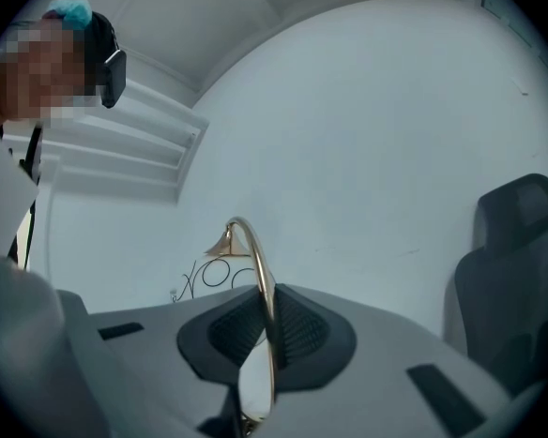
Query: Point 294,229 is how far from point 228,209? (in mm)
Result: 355 mm
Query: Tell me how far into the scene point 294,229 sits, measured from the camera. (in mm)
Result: 500 mm
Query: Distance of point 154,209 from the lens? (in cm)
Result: 88.8 cm
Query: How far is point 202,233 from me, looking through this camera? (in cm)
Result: 79.0 cm
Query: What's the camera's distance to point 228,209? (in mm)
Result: 677 mm
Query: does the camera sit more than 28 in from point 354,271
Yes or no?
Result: no
